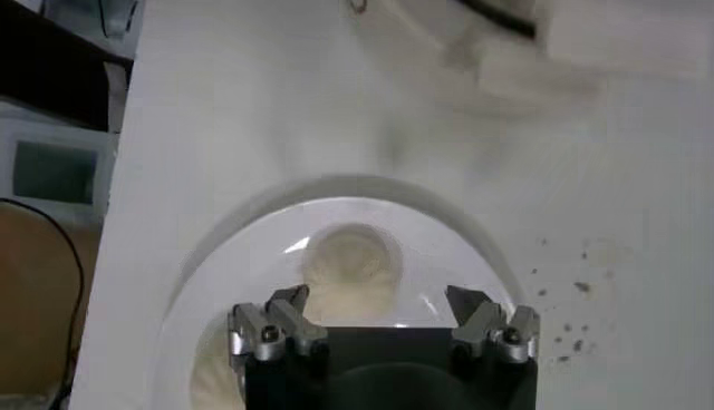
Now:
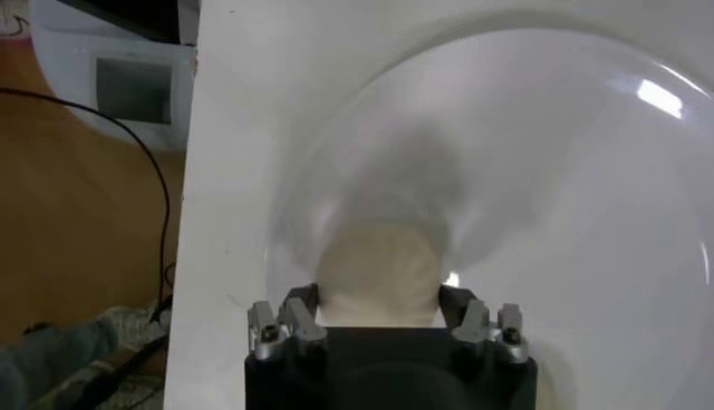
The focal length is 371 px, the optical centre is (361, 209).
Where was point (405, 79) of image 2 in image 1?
[265, 226]
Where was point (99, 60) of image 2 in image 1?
[20, 143]
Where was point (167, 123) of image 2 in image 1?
[89, 202]
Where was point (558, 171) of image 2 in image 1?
[380, 287]
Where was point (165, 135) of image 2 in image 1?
[84, 214]
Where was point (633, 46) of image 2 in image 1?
[428, 199]
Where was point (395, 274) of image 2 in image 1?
hidden
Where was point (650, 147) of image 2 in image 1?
[439, 271]
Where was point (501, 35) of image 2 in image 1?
[331, 198]
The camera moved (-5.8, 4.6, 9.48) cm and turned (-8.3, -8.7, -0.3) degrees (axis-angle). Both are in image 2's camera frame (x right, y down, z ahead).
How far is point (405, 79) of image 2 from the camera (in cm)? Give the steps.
Match in image 1: (265, 226)
Lens distortion: small
Corrected for the turn = (265, 226) rotated by (8.3, 8.7, 0.3) degrees = (323, 172)
Shift in y = 172 - 79 = 93 px
Pixels from centre = 172 - 209 = -37 px
Depth = (focal length * move down - pixels from centre * move ahead) / shift = (371 * 4.6 - (-37) * 9.48) / 93 = (1706.6 - (-350.76)) / 93 = 2057.36 / 93 = 22.1 cm
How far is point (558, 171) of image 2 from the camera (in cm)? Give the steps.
Match in image 1: (380, 287)
Lens distortion: small
Corrected for the turn = (380, 287) rotated by (8.3, 8.7, 0.3) degrees = (436, 233)
Shift in x = 436 - 558 = -122 px
Pixels from centre = 436 - 361 = 75 px
Depth = (focal length * move right - pixels from centre * move ahead) / shift = (371 * (-5.8) - 75 * 9.48) / (-122) = (-2151.8 - 711) / (-122) = -2862.8 / (-122) = 23.5 cm
